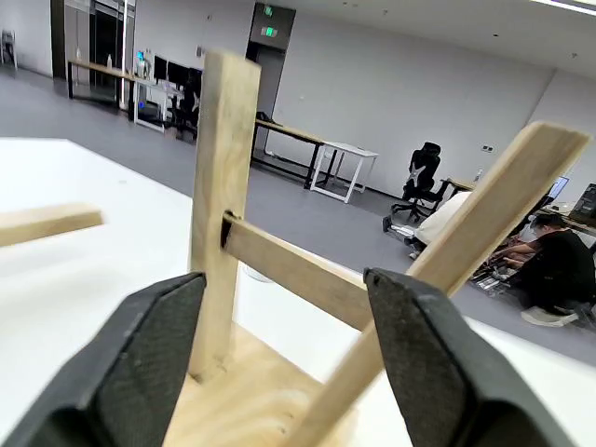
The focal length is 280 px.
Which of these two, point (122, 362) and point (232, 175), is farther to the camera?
point (232, 175)

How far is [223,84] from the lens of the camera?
0.506 ft

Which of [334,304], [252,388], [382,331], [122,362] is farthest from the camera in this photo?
[252,388]

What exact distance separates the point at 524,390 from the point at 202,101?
0.18m

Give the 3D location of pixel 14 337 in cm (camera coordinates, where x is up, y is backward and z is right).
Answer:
(-7.6, -22.8, -23.1)

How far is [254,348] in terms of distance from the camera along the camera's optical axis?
0.26 m

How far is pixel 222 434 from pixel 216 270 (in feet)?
0.36

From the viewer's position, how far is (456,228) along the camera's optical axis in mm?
114

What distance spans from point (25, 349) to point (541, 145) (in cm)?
34.6

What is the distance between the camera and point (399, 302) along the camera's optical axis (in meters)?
0.08

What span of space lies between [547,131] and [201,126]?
0.16 metres

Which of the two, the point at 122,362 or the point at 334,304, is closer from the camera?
the point at 122,362

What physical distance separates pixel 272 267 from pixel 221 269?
0.141 ft

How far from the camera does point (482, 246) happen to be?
0.11 metres

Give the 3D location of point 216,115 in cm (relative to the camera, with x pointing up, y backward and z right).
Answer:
(7.3, -16.0, -4.4)

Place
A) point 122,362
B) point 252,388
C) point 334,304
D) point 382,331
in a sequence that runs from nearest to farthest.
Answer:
point 122,362 < point 382,331 < point 334,304 < point 252,388

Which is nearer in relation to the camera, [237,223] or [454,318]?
[454,318]

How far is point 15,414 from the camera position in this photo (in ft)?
0.60

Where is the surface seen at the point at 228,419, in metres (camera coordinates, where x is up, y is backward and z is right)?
(-0.123, -0.200, -0.047)

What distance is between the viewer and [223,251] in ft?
0.64

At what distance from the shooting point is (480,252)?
113 mm

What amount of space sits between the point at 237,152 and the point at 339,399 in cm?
15.7

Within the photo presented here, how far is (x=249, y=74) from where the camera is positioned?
0.17 m
